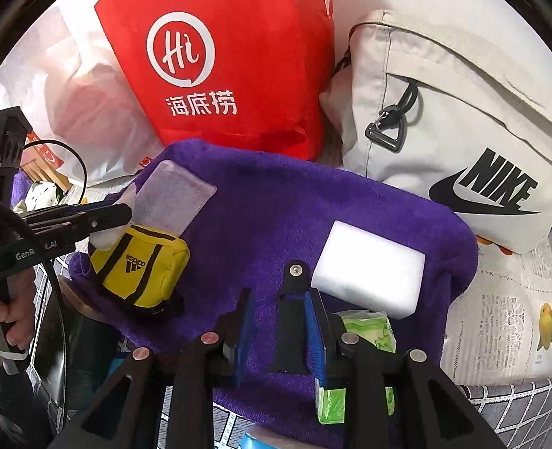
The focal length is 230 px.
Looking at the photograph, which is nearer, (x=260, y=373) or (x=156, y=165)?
(x=260, y=373)

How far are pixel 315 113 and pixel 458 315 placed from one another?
235mm

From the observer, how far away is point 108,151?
0.822 feet

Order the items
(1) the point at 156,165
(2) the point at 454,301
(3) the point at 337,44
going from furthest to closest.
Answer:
(1) the point at 156,165, (3) the point at 337,44, (2) the point at 454,301

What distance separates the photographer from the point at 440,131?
0.436 feet

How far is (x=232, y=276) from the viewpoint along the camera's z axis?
19.0 cm

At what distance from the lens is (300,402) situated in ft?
0.41

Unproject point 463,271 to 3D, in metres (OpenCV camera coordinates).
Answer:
(0.143, 0.033, 0.127)

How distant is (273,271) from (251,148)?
129 mm

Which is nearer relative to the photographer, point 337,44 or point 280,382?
point 280,382

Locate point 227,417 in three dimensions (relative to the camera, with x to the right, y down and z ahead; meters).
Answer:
(-0.039, 0.150, 0.128)

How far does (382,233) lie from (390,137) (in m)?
0.08

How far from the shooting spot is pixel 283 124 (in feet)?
0.64

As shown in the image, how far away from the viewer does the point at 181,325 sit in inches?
6.52

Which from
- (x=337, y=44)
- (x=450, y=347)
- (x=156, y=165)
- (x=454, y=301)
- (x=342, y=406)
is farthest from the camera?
(x=156, y=165)

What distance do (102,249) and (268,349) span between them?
166 millimetres

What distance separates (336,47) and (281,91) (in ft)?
0.36

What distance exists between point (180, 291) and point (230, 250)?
59 mm

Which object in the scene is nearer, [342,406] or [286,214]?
[342,406]

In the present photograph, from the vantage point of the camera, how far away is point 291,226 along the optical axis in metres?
0.21

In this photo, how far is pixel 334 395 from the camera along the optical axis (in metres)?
0.11

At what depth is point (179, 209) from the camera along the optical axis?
0.753 feet

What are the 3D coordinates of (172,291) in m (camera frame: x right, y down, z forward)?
(-0.087, 0.055, 0.172)
